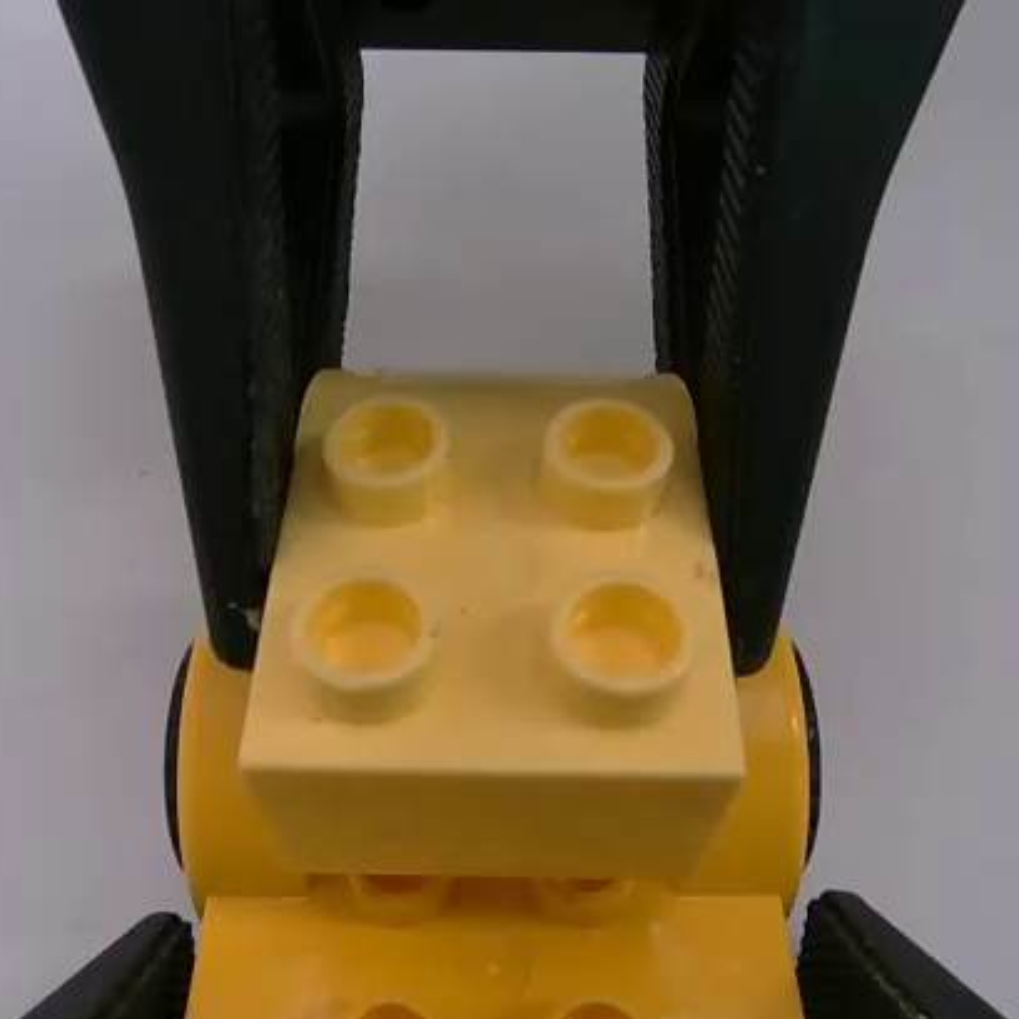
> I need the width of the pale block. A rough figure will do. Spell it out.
Three centimetres
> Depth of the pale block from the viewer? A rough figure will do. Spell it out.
Seven centimetres
